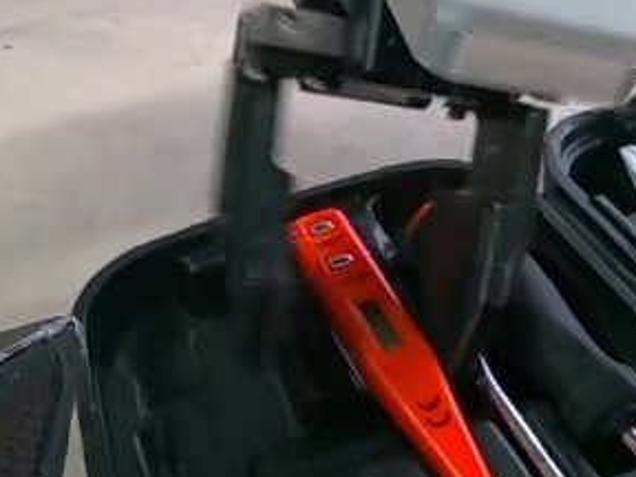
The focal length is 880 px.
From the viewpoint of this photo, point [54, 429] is 91 millimeters away.
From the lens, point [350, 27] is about 189 millimeters away.
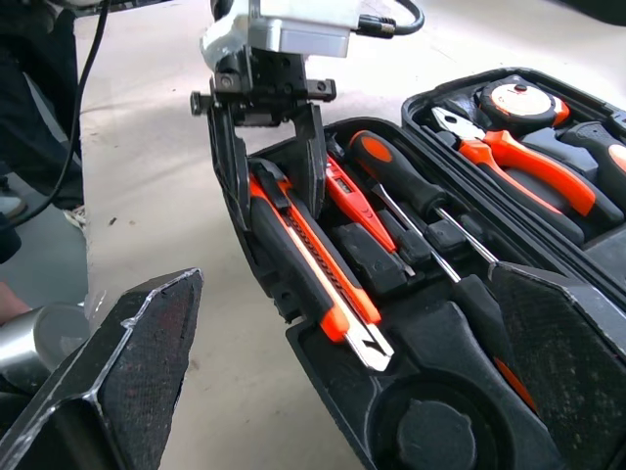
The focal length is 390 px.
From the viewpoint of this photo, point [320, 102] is 359 millimeters away.
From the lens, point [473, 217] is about 206 millimeters away.
